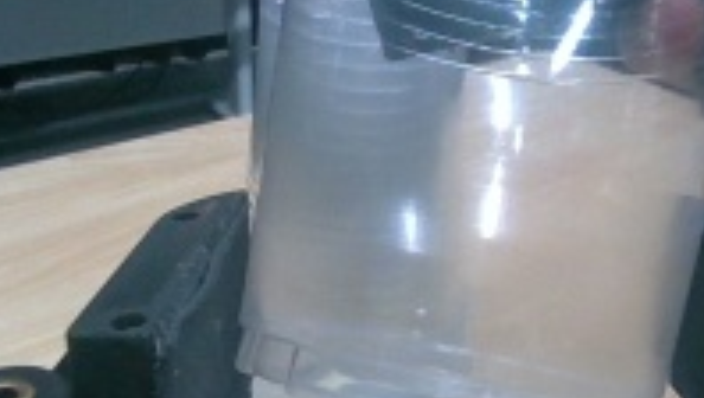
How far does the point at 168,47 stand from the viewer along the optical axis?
2.294 m

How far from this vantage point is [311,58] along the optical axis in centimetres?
7.9

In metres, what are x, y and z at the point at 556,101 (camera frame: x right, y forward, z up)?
(0.020, 0.074, 0.009)

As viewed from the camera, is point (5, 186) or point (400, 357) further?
point (5, 186)

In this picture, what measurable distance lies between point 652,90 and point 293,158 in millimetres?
37

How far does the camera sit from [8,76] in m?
2.115

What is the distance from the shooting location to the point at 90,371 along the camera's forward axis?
0.230 feet

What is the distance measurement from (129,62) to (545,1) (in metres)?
2.349

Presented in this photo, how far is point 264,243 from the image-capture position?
8.3cm

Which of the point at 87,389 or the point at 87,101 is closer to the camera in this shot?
the point at 87,389

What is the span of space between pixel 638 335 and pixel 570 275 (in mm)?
10

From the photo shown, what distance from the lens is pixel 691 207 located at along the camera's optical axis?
79mm

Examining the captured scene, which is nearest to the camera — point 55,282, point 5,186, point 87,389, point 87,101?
point 87,389

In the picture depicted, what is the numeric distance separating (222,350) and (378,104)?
0.031m

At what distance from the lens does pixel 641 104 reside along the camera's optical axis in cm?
7.5

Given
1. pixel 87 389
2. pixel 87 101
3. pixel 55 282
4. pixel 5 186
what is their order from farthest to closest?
pixel 87 101
pixel 5 186
pixel 55 282
pixel 87 389

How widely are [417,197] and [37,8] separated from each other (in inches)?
68.67

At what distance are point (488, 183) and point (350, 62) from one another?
0.71 inches

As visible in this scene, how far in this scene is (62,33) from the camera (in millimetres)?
1694

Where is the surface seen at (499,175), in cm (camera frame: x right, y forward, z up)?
(1.4, 7.5, 0.2)

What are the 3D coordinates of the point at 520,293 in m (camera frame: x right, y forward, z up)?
(0.017, 0.075, -0.009)

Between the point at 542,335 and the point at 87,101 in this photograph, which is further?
the point at 87,101

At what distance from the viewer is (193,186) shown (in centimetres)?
47.9
